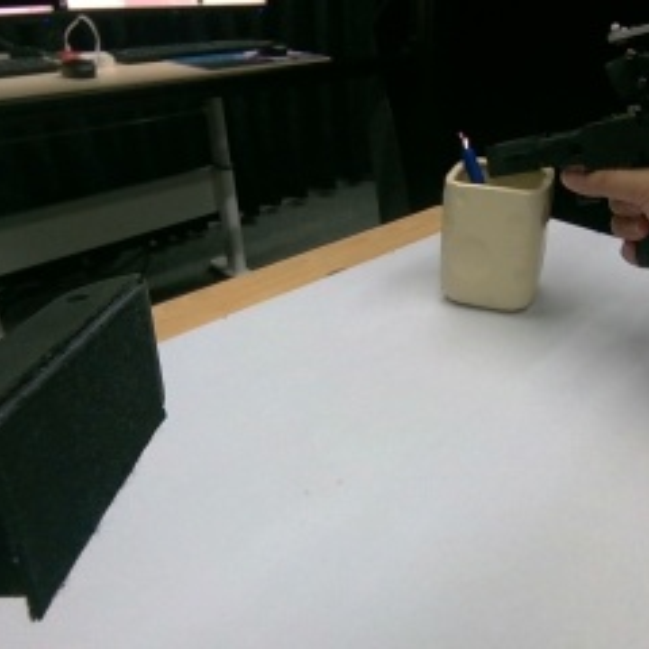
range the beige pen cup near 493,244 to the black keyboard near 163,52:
138.3 centimeters
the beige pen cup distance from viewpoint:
46.3 centimeters
